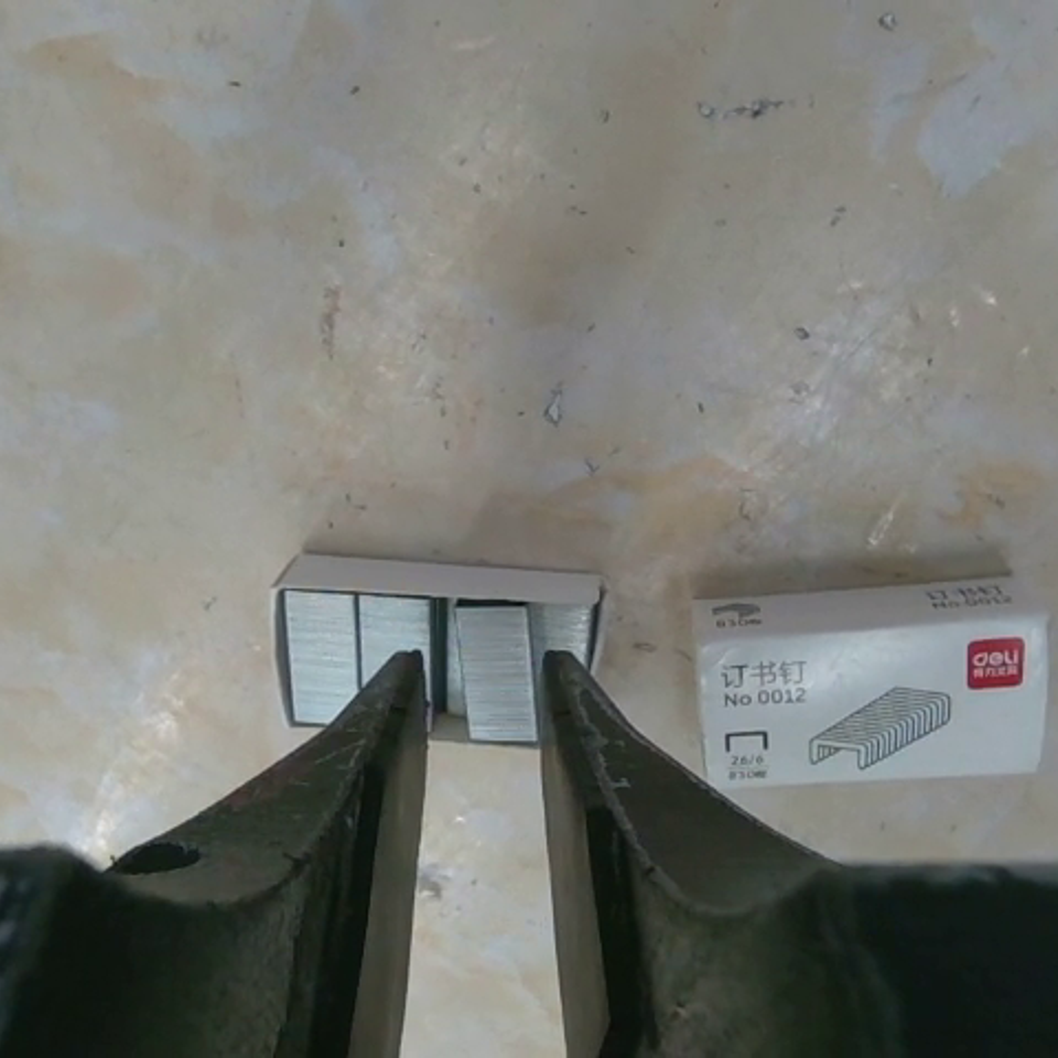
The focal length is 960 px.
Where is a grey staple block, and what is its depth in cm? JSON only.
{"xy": [322, 611], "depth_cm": 15.7}
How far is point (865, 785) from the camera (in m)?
0.180
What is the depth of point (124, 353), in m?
0.161
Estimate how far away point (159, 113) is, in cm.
14.5
